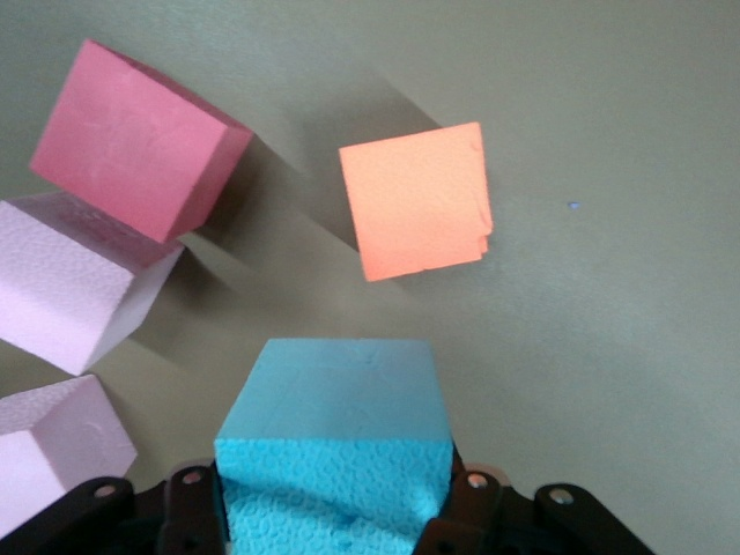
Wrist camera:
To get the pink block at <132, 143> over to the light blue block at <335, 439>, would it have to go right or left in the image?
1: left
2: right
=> 2
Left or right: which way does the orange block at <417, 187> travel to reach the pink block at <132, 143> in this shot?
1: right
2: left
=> 2
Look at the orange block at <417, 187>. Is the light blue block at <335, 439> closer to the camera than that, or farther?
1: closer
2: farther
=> 1
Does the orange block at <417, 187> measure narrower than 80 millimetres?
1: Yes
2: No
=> 1
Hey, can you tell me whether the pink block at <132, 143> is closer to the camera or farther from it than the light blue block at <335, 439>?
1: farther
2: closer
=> 1
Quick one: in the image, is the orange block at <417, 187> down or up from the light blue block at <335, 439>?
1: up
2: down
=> 1
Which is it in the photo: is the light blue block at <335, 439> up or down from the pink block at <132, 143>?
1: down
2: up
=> 1
